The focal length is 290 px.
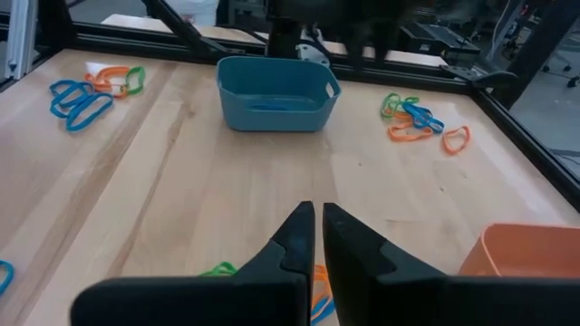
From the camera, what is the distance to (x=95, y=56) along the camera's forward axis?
46.7 cm

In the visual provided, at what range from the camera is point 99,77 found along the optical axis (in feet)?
1.38

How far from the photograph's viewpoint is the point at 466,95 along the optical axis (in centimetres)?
55.5

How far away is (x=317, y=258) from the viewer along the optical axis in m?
0.26

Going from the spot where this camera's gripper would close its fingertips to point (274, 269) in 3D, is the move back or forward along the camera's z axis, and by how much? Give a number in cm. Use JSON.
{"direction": "back", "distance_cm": 5.0}

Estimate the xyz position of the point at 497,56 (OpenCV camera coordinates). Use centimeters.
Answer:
(215.3, -111.8, 302.4)

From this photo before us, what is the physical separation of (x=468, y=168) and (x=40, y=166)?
0.49m

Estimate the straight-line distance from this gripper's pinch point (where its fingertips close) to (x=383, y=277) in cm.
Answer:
5.2

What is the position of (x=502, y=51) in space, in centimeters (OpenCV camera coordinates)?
(220.9, -117.9, 303.6)

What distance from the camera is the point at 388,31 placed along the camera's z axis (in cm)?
31.0

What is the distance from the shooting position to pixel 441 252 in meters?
0.28

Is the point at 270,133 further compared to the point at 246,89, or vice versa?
the point at 246,89

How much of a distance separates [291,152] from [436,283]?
1.059 feet

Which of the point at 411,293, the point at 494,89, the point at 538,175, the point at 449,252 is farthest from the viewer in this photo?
the point at 494,89

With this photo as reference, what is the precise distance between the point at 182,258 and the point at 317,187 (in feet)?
0.50

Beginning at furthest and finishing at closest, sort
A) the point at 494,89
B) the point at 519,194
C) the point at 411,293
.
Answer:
the point at 494,89, the point at 519,194, the point at 411,293

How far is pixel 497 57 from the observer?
3.02 m

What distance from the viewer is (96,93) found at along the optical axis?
383 mm

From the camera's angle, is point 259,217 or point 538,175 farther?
point 538,175

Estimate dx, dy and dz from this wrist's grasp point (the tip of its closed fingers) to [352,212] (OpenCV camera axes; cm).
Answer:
(5.3, 3.1, 19.4)

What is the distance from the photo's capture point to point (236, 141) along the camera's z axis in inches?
14.22

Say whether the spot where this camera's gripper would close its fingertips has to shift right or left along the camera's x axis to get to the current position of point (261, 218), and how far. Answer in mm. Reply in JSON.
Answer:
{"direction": "left", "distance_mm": 39}

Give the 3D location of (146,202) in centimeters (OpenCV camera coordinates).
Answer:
(-13.7, 3.6, 27.7)

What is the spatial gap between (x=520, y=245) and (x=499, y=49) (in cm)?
363.5

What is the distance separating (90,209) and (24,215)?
0.05 metres

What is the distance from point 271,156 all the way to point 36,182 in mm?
232

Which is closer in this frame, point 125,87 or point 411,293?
point 411,293
